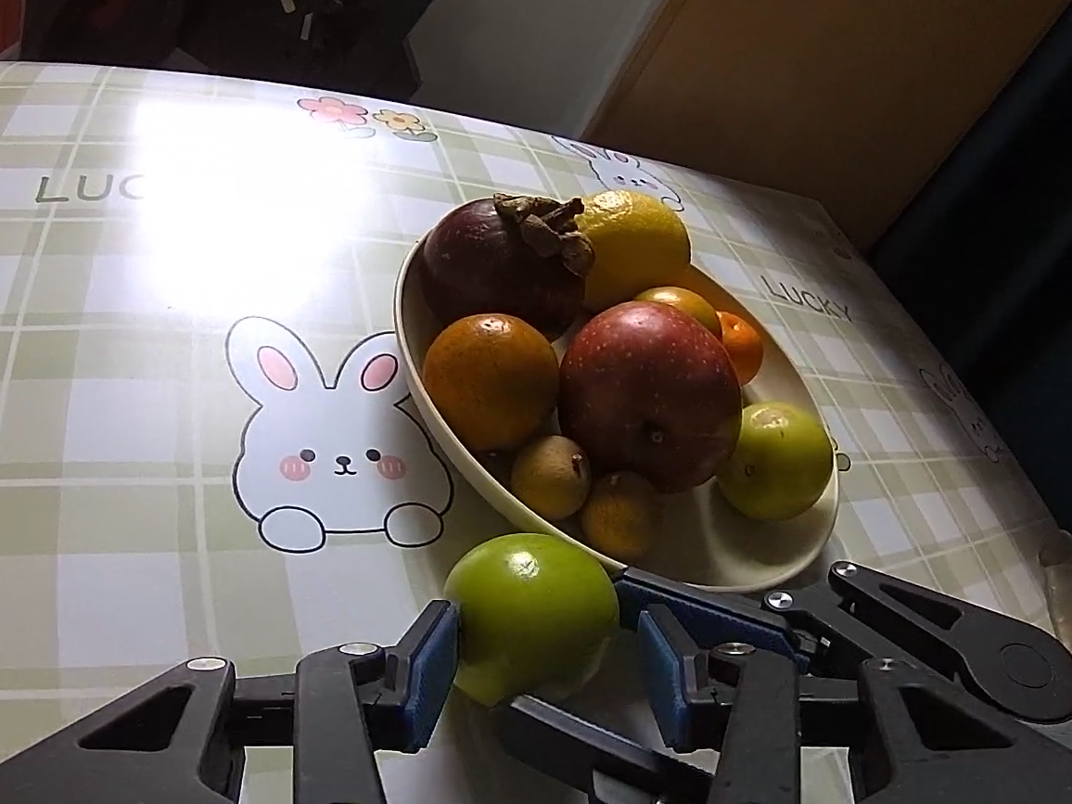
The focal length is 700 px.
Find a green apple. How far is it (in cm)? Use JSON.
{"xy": [537, 605], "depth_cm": 14.9}
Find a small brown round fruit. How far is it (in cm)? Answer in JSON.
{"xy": [552, 470], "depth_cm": 21.0}
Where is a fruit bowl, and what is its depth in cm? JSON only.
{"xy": [707, 546], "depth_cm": 25.3}
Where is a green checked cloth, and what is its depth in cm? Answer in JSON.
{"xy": [42, 248], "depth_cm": 19.9}
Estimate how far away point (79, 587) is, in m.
0.15
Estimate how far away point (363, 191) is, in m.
0.30
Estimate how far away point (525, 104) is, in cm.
125.4
